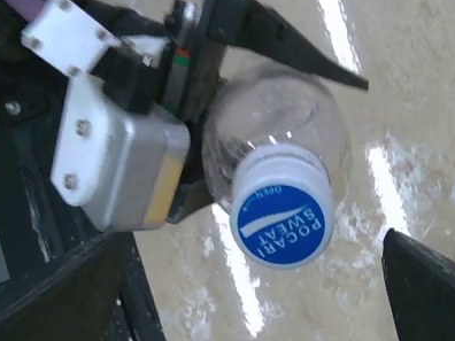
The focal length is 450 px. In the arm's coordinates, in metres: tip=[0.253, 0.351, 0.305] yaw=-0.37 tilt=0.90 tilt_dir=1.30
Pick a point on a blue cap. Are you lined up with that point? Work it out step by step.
Blue cap: pixel (280, 223)
Going straight down, the gripper lands at: (250, 238)
Offset right in the image ~ 0.011 m
Offset up in the image ~ 0.007 m
Image right, in the arm's axes = (cos(yaw), sin(yaw)) = (cos(-0.37), sin(-0.37)) = (0.932, -0.362)
Image up, in the arm's axes = (-sin(yaw), cos(yaw)) = (0.362, 0.932)
Move = offset right * image right + offset up * image up = 0.011 * (0.932, -0.362) + 0.007 * (0.362, 0.932) = (0.013, 0.003) m
Target = tip + move = (0.253, 0.351) + (0.013, 0.003) = (0.266, 0.354) m
Length of the move = sqrt(0.013**2 + 0.003**2) = 0.013 m
Lined up (within 0.02 m)? 0.013 < 0.02, so yes
